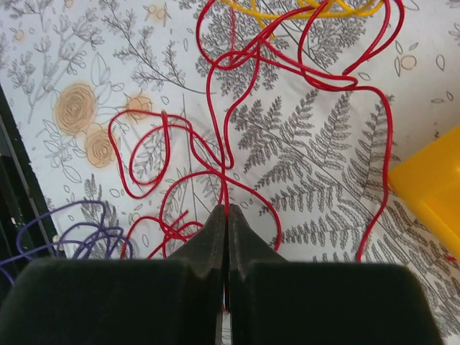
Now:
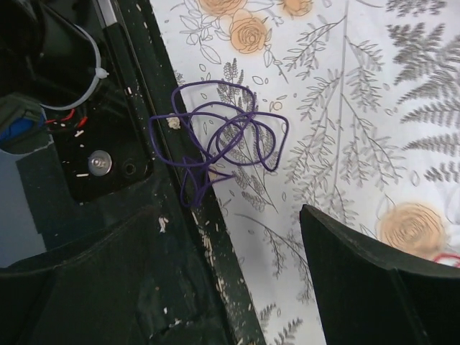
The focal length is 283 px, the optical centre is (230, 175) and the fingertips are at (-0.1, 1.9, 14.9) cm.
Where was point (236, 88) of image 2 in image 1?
[97, 204]
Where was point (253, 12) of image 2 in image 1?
[102, 124]
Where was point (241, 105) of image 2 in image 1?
[103, 221]
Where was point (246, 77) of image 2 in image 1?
[104, 192]
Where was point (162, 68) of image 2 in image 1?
[34, 194]
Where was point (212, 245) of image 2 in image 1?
out of view
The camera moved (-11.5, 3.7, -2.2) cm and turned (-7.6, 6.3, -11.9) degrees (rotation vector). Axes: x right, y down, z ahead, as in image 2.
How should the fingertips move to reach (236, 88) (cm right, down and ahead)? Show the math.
Match in image 1: (97, 204)
Lens distortion: small
With the camera's turn undone = (97, 204) rotated by (7.6, -6.3, 11.9) degrees = (57, 134)
Parallax in x = 57 - 236 = -179 px
Pixels from centre = 57 - 230 = -173 px
Depth = (focal length * move right - pixels from centre * move ahead) / parallax = (283 * (-11.5) - (-173) * (-2.2)) / (-179) = (-3254.5 - 380.6) / (-179) = -3635.1 / (-179) = 20.3 cm
Right of the camera = (x - centre x) * depth / focal length = (236 - 230) * 20.3 / 283 = 0.4 cm
Down from the camera = (y - centre y) * depth / focal length = (88 - 175) * 20.3 / 283 = -6.2 cm
Offset = (right, down, depth) - fingertips = (0.4, -6.2, 20.3) - (-0.1, 1.9, 14.9) = (0.5, -8.1, 5.4) cm
Is that point where the fingertips would close? no
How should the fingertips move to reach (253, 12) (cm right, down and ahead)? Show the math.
Match in image 1: (102, 124)
Lens distortion: small
With the camera's turn undone = (102, 124) rotated by (7.6, -6.3, 11.9) degrees = (75, 48)
Parallax in x = 75 - 253 = -178 px
Pixels from centre = 75 - 230 = -155 px
Depth = (focal length * move right - pixels from centre * move ahead) / parallax = (283 * (-11.5) - (-155) * (-2.2)) / (-178) = (-3254.5 - 341) / (-178) = -3595.5 / (-178) = 20.2 cm
Right of the camera ~ 1.7 cm
Down from the camera ~ -11.8 cm
Offset = (right, down, depth) - fingertips = (1.7, -11.8, 20.2) - (-0.1, 1.9, 14.9) = (1.8, -13.7, 5.3) cm
Is that point where the fingertips would close? no
